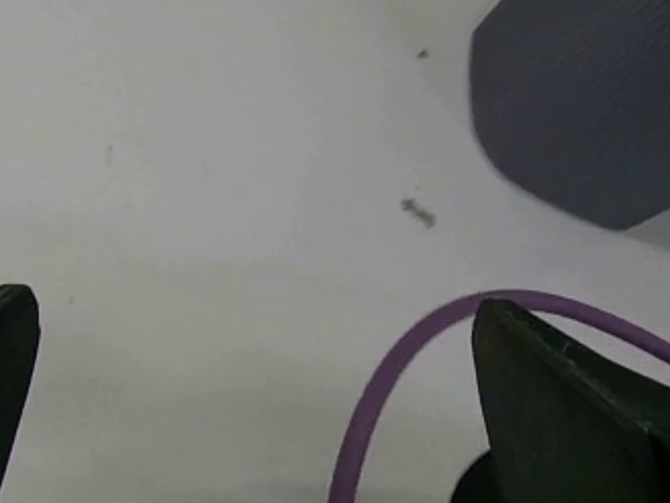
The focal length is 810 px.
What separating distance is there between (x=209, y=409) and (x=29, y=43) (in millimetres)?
252

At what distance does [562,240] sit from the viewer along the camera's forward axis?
68.1 centimetres

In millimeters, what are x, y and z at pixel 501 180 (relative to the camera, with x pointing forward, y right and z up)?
(673, 137, 59)

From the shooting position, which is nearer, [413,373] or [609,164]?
[413,373]

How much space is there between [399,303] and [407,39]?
0.258 metres

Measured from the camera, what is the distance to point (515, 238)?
651mm

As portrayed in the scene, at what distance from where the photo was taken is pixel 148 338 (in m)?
0.447

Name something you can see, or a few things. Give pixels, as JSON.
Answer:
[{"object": "grey mesh bin", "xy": [652, 90]}]

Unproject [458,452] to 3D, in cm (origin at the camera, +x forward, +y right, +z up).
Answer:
(52.9, 7.9, -12.9)

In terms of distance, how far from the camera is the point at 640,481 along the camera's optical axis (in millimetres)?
83

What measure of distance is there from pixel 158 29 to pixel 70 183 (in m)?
0.147

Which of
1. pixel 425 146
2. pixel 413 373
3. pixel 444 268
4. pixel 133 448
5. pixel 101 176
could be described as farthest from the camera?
pixel 425 146

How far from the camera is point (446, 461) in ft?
1.704

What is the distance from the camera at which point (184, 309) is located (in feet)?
1.532

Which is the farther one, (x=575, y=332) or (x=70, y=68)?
(x=575, y=332)

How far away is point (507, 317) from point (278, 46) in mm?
505

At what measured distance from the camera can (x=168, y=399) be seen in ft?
1.439

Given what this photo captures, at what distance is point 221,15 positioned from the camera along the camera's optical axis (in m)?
0.586
